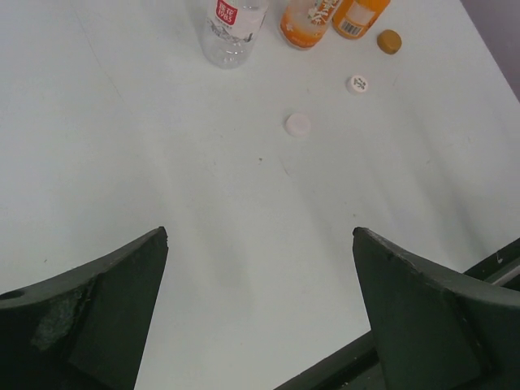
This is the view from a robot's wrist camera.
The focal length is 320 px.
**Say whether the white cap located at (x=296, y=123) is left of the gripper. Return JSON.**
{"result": false}

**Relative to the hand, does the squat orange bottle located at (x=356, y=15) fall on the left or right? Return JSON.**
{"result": "right"}

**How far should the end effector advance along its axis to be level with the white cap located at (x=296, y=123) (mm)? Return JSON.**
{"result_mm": 269}

